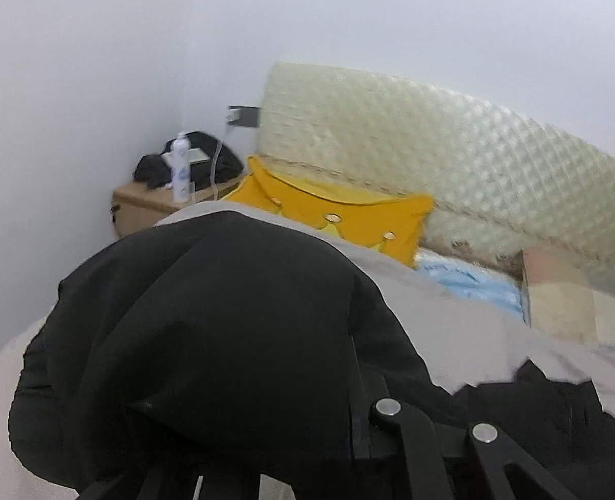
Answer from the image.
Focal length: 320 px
Query: Camera-to-point (191, 86) range?
Result: 1.211 m
Query: Where in the image do you see a yellow cushion, and how far from the camera (in meters)?
Result: (330, 219), 0.891 m
Query: What's the camera depth reading for point (560, 98)?
Result: 0.698 m
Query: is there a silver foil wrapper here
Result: No
Query: At which pixel can you see a cream quilted headboard, and how far away, in meters?
Result: (457, 173), 0.882 m
Query: At which pixel can you see a bottle, and how far away, in meters?
Result: (180, 167), 0.919 m
Query: Point to a wooden nightstand.
Result: (146, 206)
